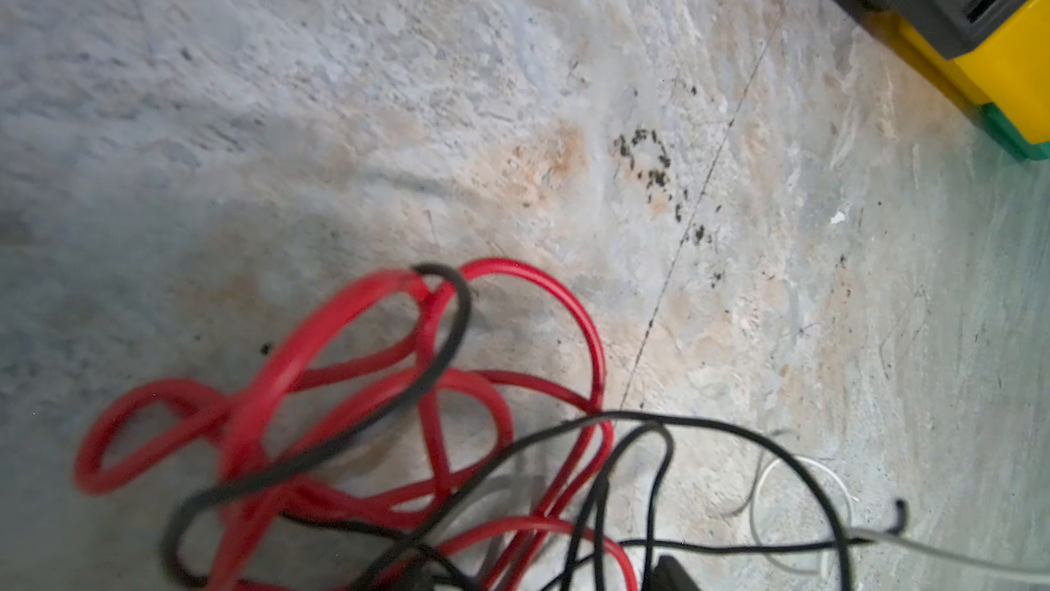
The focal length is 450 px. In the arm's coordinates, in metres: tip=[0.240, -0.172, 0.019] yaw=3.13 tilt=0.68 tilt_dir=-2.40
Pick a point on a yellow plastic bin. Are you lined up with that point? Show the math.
Yellow plastic bin: at (1048, 68)
Going straight down, the gripper lands at: (501, 544)
Error right in the picture ≈ 0.240 m
Error up in the picture ≈ 0.149 m
Picture right, in the arm's axes = (cos(yaw), sin(yaw)) = (cos(3.13), sin(3.13)) = (-1.000, 0.012)
Picture up, in the arm's axes = (-sin(yaw), cos(yaw)) = (-0.012, -1.000)
Move = error right × picture right + error up × picture up = 0.240 × (-1.000, 0.012) + 0.149 × (-0.012, -1.000) = (-0.242, -0.146) m
Goal = tip + move = (0.240, -0.172) + (-0.242, -0.146) = (-0.002, -0.318) m
Distance to move = √((-0.242)² + (-0.146)²) = 0.283 m
Lined up (within 0.02 m)? 0.283 ≥ 0.02, so no
